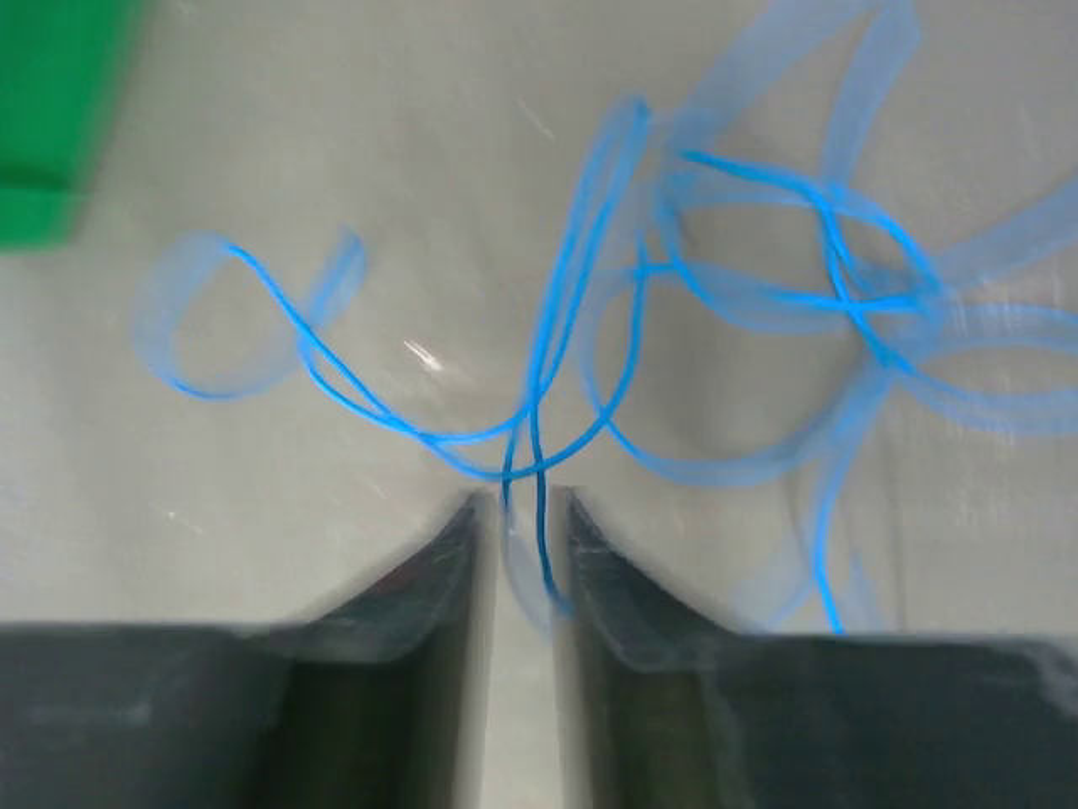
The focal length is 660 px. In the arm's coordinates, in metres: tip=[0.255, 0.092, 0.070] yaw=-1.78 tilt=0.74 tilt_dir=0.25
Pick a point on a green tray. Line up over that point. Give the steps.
Green tray: at (61, 46)
Spot straight below the gripper: (597, 435)
Error right in the image ≈ -0.179 m
Error up in the image ≈ 0.120 m
Image right, in the arm's axes = (cos(yaw), sin(yaw)) = (cos(-1.78), sin(-1.78)) = (-0.208, -0.978)
Image up, in the arm's axes = (-sin(yaw), cos(yaw)) = (0.978, -0.208)
Move = error right * image right + error up * image up = -0.179 * (-0.208, -0.978) + 0.120 * (0.978, -0.208) = (0.155, 0.150) m
Target = tip + move = (0.255, 0.092) + (0.155, 0.150) = (0.410, 0.242) m
Distance to move = sqrt(0.155^2 + 0.150^2) = 0.216 m
Lined up before the move (within 0.02 m)? 0.216 >= 0.02, so no
